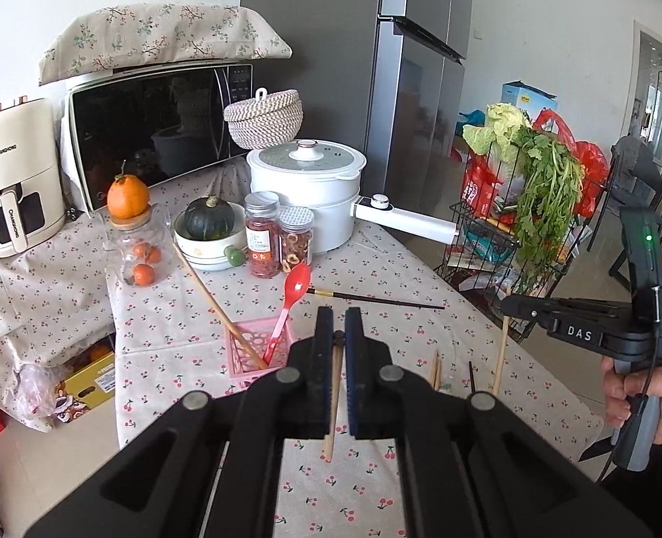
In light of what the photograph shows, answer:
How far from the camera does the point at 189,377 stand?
1.168 ft

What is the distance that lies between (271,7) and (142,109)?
56.6cm

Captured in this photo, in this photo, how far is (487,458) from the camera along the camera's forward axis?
0.157 ft

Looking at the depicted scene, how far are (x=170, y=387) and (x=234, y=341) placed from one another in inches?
5.40

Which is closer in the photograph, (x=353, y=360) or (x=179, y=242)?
(x=353, y=360)

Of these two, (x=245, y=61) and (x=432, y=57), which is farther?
(x=432, y=57)

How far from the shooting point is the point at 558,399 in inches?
12.59

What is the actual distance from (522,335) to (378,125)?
62.0cm

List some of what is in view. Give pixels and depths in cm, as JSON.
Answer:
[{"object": "cherry-print worktop", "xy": [399, 338], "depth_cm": 44.7}, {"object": "tall grey refrigerator", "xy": [399, 81], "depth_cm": 59.8}]

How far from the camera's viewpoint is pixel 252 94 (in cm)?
64.1

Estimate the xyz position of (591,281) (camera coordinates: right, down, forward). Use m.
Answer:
(1.641, 0.129, 1.343)

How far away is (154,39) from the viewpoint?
353 mm

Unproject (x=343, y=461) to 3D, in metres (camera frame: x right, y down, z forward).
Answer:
(0.013, 0.223, 0.290)

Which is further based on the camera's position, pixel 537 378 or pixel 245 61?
pixel 245 61

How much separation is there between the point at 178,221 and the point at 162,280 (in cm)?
11.5

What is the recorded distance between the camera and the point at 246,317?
45.7 centimetres

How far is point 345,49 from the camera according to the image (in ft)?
2.01

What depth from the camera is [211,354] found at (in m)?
0.39
